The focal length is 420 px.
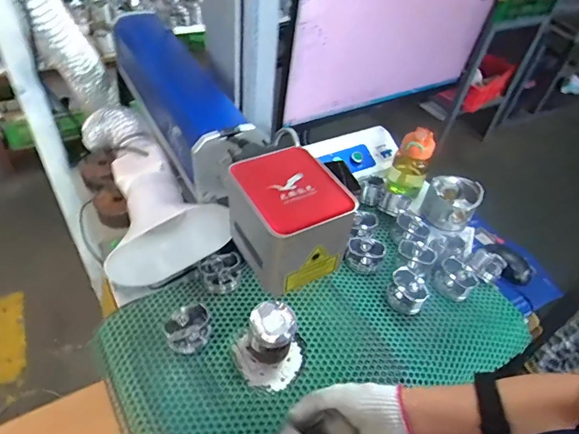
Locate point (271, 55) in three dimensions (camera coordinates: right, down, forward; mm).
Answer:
(-28, -253, 660)

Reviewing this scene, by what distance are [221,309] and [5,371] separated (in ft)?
3.844

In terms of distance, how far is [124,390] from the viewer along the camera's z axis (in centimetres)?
64.6

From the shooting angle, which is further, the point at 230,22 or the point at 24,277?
the point at 24,277

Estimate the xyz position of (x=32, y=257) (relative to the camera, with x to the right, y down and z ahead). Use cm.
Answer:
(-146.9, 23.4, 240.1)

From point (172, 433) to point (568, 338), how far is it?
1.332m

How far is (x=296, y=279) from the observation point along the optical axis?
45.4 centimetres

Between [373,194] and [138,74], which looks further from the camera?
[373,194]

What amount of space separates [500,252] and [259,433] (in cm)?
65.7

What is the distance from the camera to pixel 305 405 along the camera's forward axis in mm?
488

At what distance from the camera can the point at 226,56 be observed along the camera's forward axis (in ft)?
2.259

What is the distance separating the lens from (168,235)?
2.088ft

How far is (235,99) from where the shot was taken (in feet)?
2.321

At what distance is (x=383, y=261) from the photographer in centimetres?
85.3

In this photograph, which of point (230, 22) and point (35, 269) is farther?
point (35, 269)

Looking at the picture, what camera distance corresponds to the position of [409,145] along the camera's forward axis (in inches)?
38.48

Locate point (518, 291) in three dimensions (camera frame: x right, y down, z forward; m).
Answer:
(0.483, 0.158, 0.887)

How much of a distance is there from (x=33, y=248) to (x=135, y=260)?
2.157 metres

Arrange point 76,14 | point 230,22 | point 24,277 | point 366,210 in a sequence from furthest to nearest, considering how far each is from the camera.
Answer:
1. point 24,277
2. point 76,14
3. point 366,210
4. point 230,22

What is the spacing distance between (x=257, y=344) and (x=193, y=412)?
135mm

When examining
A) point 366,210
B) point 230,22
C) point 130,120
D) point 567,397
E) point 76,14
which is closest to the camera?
point 567,397

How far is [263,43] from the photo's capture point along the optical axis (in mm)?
643

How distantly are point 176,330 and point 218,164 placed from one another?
29.7 cm
